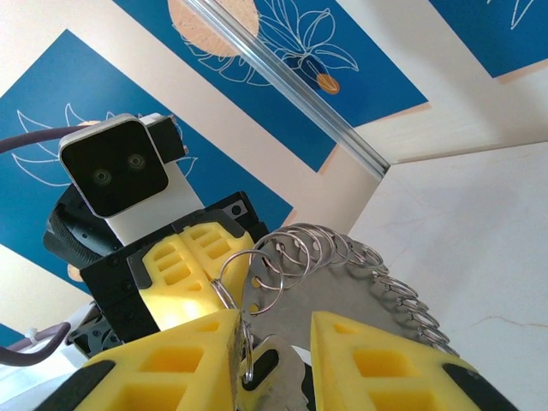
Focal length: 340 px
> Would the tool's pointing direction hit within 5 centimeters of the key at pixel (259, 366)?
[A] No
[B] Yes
[B]
